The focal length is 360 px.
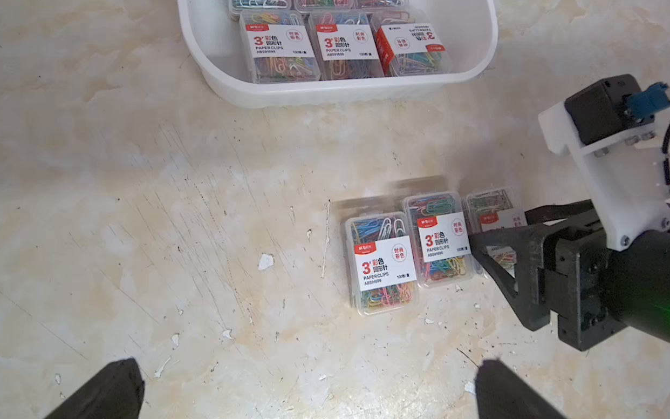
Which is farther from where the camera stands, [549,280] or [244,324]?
[244,324]

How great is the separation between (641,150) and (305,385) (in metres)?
0.266

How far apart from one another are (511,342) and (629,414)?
137 millimetres

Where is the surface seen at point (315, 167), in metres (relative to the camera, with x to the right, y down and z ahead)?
(-0.017, -0.033, 0.297)

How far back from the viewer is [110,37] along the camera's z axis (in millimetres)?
252

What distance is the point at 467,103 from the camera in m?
0.351

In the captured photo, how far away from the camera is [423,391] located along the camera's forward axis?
1.017ft

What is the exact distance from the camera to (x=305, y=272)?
287 mm

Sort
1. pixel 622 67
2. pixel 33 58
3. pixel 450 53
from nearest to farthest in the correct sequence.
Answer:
pixel 33 58 → pixel 450 53 → pixel 622 67

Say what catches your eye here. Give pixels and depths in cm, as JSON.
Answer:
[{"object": "white storage box", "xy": [339, 93], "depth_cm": 25.5}]

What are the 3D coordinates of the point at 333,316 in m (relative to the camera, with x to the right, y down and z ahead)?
(-0.003, 0.077, 0.291)

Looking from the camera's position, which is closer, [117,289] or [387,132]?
[117,289]

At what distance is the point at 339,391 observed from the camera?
11.32 inches

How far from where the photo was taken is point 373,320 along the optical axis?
0.990 ft

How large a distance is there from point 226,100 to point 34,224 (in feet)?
0.506

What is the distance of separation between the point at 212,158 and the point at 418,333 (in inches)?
8.37

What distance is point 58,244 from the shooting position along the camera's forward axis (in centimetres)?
23.1

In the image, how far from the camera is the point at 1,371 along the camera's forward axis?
21.6cm
